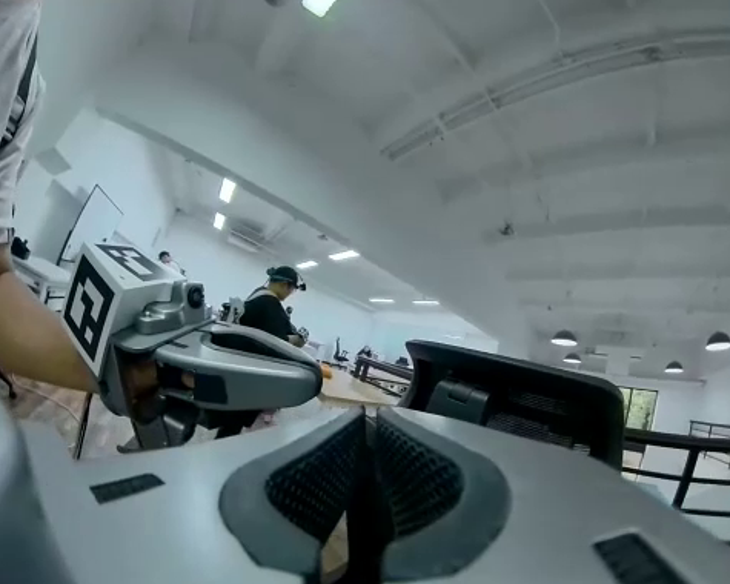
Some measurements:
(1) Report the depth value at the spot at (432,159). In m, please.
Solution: Depth: 3.153 m.
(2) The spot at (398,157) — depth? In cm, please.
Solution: I'd say 318.0 cm.
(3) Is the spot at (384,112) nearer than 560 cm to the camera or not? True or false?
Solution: true
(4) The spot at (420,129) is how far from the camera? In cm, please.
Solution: 263.6 cm.
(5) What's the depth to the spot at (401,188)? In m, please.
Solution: Depth: 3.458 m.
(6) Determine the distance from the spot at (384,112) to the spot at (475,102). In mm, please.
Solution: approx 1159 mm
